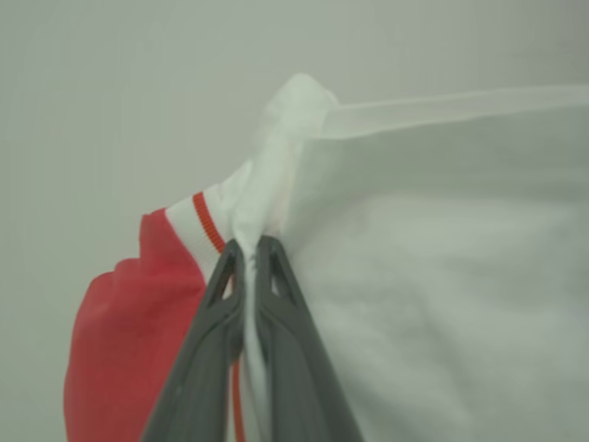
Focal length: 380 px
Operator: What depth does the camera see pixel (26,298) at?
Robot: 26 cm
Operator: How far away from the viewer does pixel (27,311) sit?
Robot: 26 cm
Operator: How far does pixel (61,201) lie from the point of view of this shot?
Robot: 27 cm
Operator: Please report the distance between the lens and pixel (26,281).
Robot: 27 cm
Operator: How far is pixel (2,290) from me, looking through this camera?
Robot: 26 cm
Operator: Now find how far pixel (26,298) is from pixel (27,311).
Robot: 1 cm
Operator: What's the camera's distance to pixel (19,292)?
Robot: 26 cm
